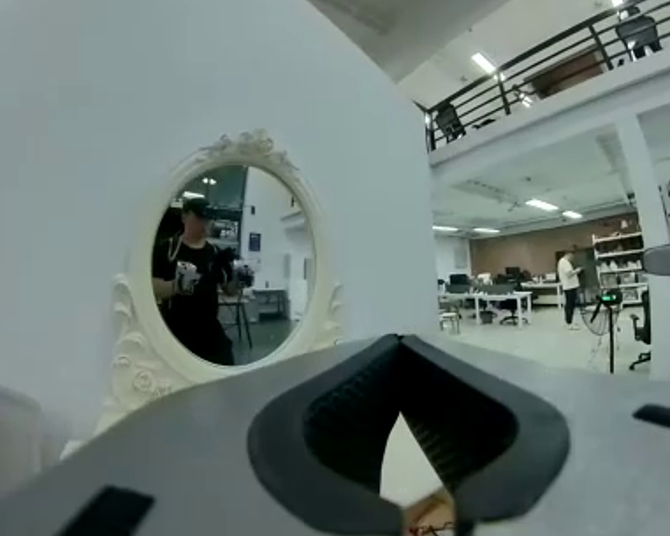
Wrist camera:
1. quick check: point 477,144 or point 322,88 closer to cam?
point 322,88
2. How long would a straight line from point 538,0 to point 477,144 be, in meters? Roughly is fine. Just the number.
3.1
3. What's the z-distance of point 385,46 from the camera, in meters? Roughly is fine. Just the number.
4.0
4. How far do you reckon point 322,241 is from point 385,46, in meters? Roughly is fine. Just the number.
5.3
